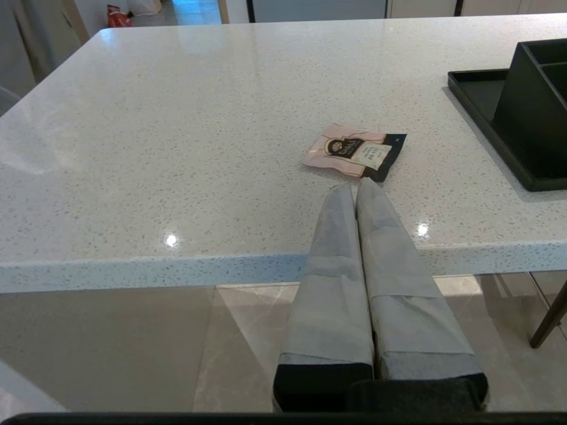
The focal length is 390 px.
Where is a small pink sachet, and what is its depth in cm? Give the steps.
Location: (354, 151)
Endpoints: (317, 140), (396, 159)
Size in pixels = √((396 - 317)² + (159 - 140)²) = 81 px
Physical size ≈ 8.8 cm
Depth = focal length · physical size / size in pixels = 390 · 8.8 / 81 = 42.4 cm
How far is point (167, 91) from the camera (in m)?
0.527
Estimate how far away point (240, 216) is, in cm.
34.4
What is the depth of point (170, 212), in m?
0.348
